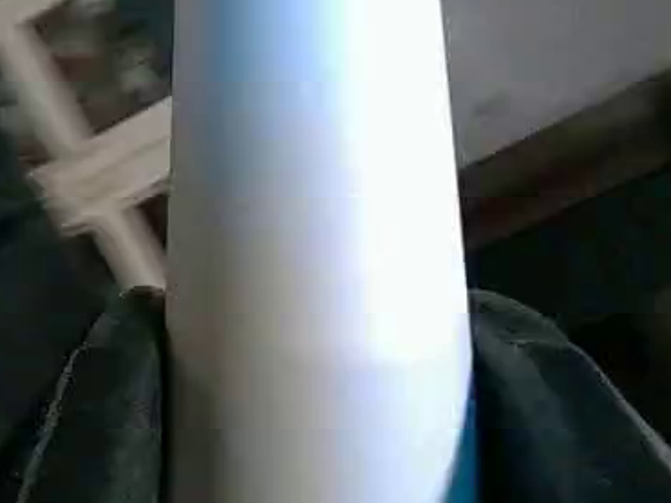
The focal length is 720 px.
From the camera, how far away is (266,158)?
0.092 m

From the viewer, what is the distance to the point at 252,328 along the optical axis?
8.7 cm

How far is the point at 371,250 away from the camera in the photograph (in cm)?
9.1

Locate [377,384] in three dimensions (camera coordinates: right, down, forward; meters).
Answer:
(0.005, 0.016, 0.087)

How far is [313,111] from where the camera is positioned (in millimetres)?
94

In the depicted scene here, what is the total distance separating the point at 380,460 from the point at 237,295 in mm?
26

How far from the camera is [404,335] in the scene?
0.296 feet

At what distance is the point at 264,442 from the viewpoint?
8.4 centimetres

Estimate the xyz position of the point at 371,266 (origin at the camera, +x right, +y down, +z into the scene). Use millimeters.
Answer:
(4, 2, 91)

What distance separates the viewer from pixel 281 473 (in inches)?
3.26

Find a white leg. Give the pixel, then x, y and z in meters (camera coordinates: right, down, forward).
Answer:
(313, 181), at (-0.003, -0.009, 0.091)

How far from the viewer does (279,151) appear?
3.62 inches
